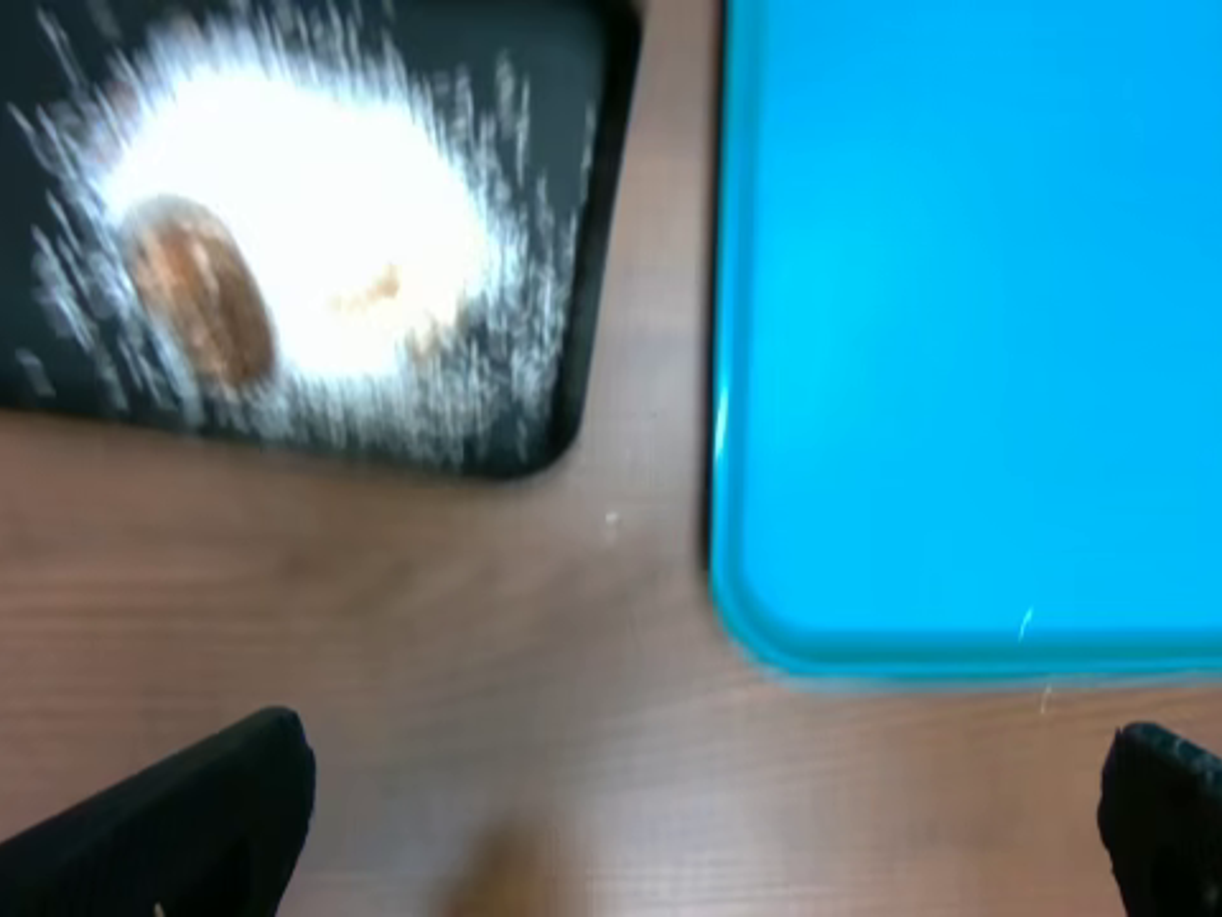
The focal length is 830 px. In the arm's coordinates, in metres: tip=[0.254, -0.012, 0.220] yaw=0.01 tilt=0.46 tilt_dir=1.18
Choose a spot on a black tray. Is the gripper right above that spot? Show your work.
Black tray: at (26, 329)
Going straight down, the gripper lands at: (594, 528)
Offset right in the image ≈ -0.190 m
Offset up in the image ≈ 0.069 m
Image right, in the arm's axes = (cos(yaw), sin(yaw)) = (cos(0.01), sin(0.01)) = (1.000, 0.010)
Image up, in the arm's axes = (-sin(yaw), cos(yaw)) = (-0.010, 1.000)
Move = offset right × image right + offset up × image up = -0.190 × (1.000, 0.010) + 0.069 × (-0.010, 1.000) = (-0.191, 0.067) m
Goal = tip + move = (0.254, -0.012) + (-0.191, 0.067) = (0.063, 0.055) m
Length of the move = √((-0.191)² + 0.067²) = 0.202 m
Lined up (within 0.02 m)? 0.202 ≥ 0.02, so no
